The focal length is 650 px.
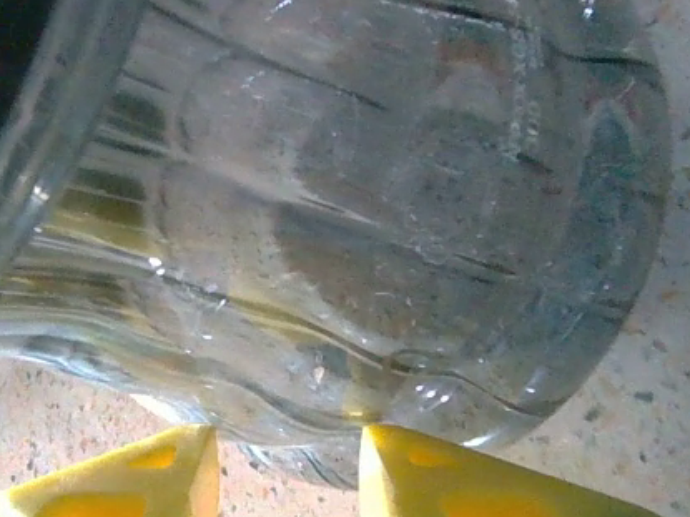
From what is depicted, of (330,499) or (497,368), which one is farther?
(330,499)

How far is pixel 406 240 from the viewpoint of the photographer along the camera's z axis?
0.09 meters

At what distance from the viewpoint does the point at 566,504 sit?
71 millimetres

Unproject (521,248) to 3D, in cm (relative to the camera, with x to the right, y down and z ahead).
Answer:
(2.4, -0.2, 9.4)

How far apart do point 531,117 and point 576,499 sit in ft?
0.16

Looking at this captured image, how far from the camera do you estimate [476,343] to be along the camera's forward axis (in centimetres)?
9.7

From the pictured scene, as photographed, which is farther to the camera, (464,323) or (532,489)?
(464,323)

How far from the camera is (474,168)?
0.295ft

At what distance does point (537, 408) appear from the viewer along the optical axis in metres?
0.11

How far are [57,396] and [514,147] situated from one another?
0.18 m

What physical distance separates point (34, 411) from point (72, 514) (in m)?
0.17

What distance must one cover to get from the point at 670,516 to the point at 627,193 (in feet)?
0.15

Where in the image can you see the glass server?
(409, 143)

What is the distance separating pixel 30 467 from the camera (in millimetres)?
216

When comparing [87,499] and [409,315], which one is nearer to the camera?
[87,499]

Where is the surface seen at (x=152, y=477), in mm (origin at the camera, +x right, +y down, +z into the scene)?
(-22, 25, 74)

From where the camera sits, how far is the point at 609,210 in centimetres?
9.6

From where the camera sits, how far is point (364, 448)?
0.09m
